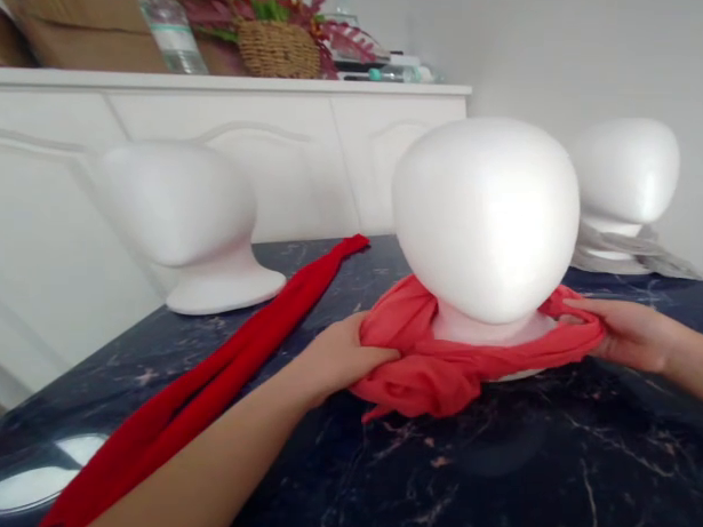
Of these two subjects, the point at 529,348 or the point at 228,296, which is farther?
the point at 228,296

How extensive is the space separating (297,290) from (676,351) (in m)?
0.49

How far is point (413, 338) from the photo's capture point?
33.1 centimetres

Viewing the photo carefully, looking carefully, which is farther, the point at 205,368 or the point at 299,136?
the point at 299,136

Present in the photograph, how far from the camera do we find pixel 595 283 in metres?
0.47

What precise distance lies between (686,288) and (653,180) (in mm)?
208

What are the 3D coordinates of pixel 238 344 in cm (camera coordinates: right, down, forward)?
(-12.0, 12.2, 44.1)

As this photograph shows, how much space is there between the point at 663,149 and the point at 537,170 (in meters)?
0.36

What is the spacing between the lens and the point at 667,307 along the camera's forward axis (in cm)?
36.1

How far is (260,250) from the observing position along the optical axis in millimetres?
920

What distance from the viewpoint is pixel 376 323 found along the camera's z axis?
0.33 meters

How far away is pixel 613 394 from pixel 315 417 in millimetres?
255

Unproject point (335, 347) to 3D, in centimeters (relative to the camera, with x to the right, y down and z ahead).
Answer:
(-1.2, 9.0, 29.8)

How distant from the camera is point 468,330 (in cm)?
31.7

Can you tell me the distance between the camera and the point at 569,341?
0.873 feet

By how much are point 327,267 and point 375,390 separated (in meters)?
0.42

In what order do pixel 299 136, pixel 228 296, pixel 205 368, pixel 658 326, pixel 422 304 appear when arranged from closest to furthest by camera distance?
pixel 658 326, pixel 422 304, pixel 205 368, pixel 228 296, pixel 299 136

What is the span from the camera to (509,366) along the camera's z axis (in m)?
0.27

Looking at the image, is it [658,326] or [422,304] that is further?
[422,304]

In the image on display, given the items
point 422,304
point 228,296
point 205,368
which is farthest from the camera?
point 228,296

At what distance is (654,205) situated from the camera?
434 mm

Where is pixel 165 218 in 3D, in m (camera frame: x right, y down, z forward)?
(-0.202, -0.065, 0.494)

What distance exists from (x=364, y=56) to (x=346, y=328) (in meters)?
0.91
